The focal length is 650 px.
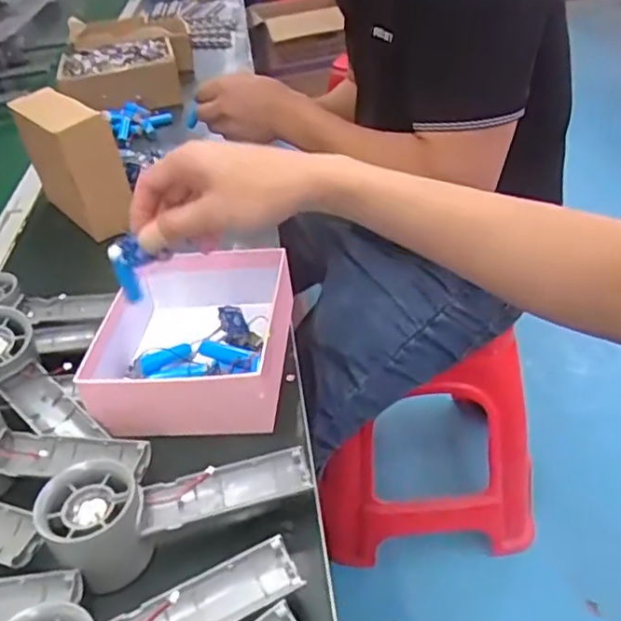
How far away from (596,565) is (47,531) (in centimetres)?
106.8

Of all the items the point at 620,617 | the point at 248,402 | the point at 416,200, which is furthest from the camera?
the point at 620,617

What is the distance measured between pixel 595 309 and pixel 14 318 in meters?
0.408

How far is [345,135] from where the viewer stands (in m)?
0.770

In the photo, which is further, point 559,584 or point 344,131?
point 559,584

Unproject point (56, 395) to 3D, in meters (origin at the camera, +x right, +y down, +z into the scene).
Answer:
(-0.187, 0.063, 0.482)

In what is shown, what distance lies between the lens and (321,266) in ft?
3.503

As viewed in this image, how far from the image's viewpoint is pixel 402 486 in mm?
1390

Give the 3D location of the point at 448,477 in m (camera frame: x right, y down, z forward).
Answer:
(0.296, 0.357, 1.402)

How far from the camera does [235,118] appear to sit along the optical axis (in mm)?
783

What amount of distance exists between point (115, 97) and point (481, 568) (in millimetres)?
1007

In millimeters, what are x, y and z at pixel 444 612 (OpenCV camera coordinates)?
(230, 518, 1132)

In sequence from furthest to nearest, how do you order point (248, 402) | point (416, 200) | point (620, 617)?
point (620, 617) → point (248, 402) → point (416, 200)

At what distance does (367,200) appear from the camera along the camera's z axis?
40.7 cm

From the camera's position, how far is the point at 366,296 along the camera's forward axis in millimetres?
867

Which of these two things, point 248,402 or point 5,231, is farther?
point 5,231

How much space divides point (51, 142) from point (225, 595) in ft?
1.670

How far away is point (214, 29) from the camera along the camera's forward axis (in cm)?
143.6

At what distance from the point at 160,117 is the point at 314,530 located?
2.484 feet

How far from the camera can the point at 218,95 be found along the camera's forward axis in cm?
77.1

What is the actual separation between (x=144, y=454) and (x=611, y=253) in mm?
322

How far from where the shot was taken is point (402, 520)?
111.3 cm
